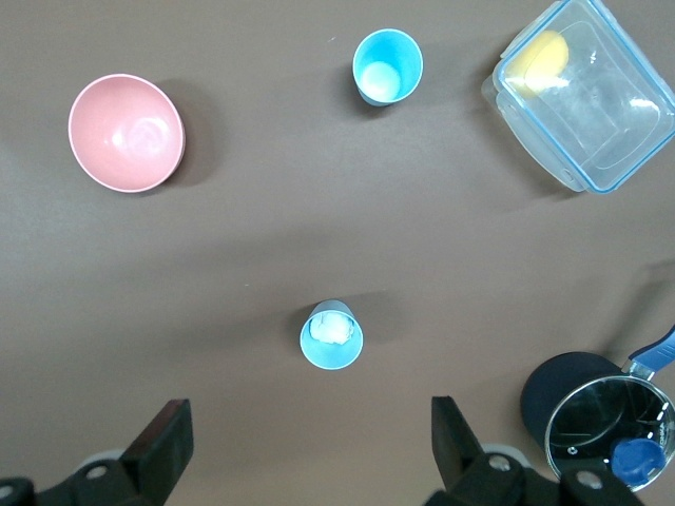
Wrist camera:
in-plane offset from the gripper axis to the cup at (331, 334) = right 0.3 centimeters, down 9.2 centimeters
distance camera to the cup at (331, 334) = 55.0 centimeters
